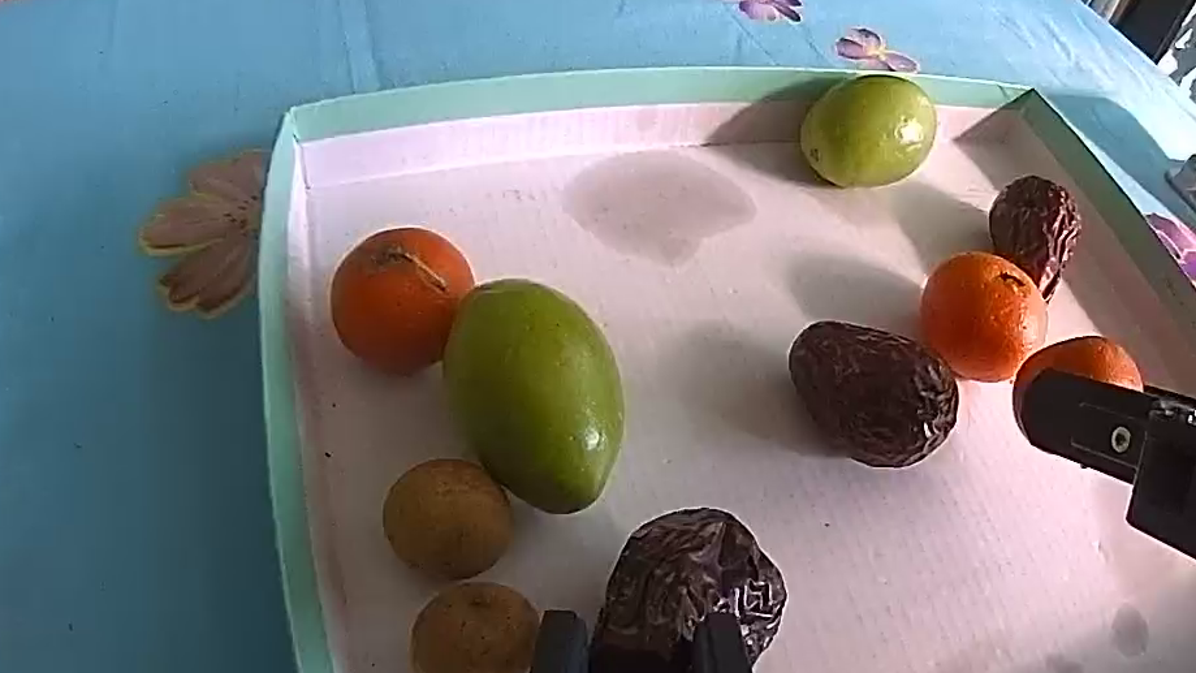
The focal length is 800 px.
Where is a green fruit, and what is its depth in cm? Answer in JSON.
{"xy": [532, 379], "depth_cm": 16.1}
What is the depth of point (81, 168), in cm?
22.2
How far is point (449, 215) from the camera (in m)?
0.228
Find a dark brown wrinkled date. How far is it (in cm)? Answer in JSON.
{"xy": [879, 396], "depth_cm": 18.4}
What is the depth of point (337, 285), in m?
0.180
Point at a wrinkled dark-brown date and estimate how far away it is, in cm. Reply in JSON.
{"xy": [683, 566], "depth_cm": 13.9}
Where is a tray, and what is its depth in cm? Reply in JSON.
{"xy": [988, 637], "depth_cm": 18.4}
